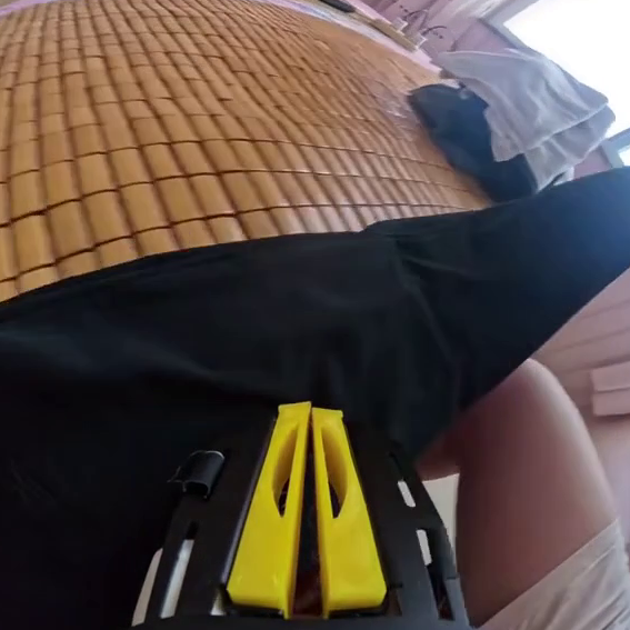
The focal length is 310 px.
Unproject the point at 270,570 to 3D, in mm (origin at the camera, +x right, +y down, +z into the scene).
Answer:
(-10, 53, 51)

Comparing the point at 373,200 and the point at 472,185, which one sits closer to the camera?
the point at 373,200

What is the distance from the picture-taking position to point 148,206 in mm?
197

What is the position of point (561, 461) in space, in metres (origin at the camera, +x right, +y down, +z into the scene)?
(0.268, 0.137, 0.246)

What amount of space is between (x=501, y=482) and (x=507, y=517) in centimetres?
4.0

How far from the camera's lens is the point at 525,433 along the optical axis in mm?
290

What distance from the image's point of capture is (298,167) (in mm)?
295

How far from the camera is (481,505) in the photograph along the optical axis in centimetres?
27.0

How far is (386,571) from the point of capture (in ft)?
0.169

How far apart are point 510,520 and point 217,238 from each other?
0.367 metres

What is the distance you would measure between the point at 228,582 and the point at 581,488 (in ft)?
1.183

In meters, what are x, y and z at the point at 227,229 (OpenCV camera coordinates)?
(-0.062, -0.063, 0.222)

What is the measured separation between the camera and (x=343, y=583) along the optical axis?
0.160 feet

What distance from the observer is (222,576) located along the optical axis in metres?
0.049

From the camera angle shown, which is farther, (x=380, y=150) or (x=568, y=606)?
(x=380, y=150)

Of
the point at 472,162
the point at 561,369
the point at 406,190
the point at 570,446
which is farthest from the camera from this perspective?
the point at 561,369

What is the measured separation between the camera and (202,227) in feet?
0.695

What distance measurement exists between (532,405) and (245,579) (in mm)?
385

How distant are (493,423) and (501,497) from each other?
0.093 metres

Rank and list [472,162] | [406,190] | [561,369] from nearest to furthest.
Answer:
[406,190], [472,162], [561,369]

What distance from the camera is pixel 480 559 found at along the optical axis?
0.226 m

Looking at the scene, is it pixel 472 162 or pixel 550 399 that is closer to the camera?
pixel 550 399

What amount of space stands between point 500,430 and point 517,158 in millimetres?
507
